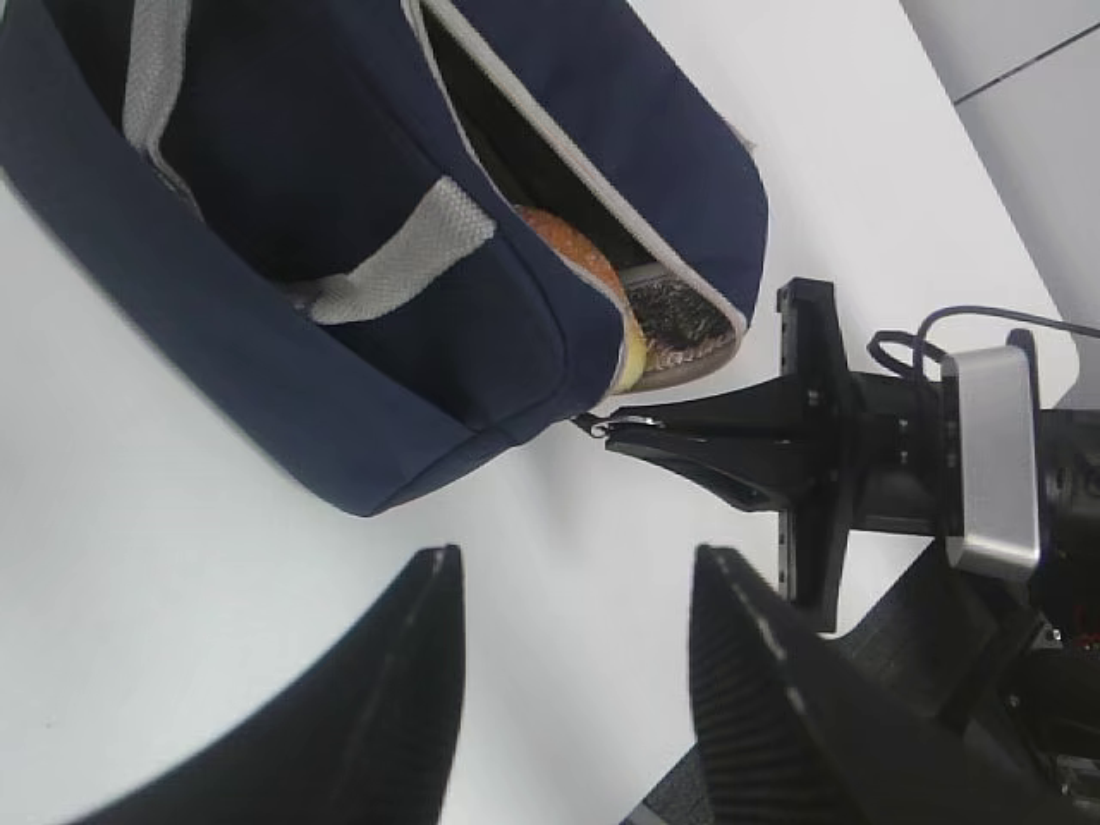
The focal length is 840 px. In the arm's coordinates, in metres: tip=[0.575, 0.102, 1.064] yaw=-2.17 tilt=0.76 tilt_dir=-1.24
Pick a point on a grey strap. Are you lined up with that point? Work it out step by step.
Grey strap: at (150, 85)
Going straight down, the gripper lands at: (225, 588)
Error right in the image: about -0.055 m
Error up in the image: about 0.144 m
Image right, in the arm's axes = (cos(yaw), sin(yaw)) = (cos(-2.17), sin(-2.17)) = (-0.564, -0.826)
Image up, in the arm's axes = (-sin(yaw), cos(yaw)) = (0.826, -0.564)
Move = error right * image right + error up * image up = -0.055 * (-0.564, -0.826) + 0.144 * (0.826, -0.564) = (0.150, -0.036) m
Target = tip + move = (0.575, 0.102) + (0.150, -0.036) = (0.725, 0.066) m
Length of the move = sqrt(0.150^2 + (-0.036)^2) = 0.154 m
Lined up (within 0.02 m)? 0.154 >= 0.02, so no
